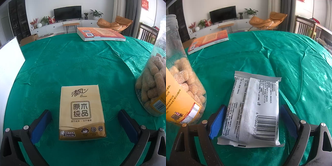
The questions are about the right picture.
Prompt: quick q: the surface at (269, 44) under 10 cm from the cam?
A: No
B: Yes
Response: A

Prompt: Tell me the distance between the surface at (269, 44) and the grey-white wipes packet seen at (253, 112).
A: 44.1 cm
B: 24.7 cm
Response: B

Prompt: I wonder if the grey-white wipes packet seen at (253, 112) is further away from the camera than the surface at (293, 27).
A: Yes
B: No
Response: B

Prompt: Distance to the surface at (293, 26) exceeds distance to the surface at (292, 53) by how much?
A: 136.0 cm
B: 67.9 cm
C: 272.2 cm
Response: A

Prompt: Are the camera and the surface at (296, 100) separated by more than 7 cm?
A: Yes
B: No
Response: A

